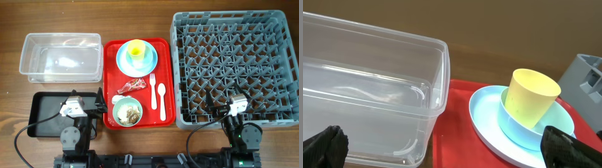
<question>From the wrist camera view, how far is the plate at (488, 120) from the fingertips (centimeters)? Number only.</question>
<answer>27.7</answer>
